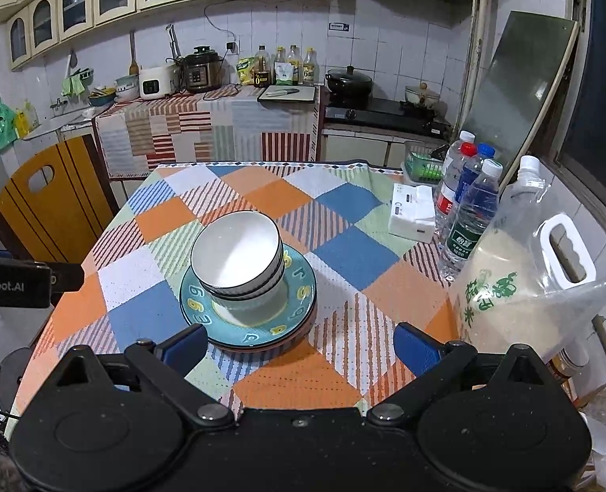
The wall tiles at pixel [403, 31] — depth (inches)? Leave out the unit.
56
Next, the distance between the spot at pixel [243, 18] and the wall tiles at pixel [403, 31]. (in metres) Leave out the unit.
0.98
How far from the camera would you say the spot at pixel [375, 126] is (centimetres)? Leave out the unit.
150
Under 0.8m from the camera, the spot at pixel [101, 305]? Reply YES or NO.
YES
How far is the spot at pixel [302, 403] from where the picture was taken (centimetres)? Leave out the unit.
35
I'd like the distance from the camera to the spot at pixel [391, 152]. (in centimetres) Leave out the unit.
153
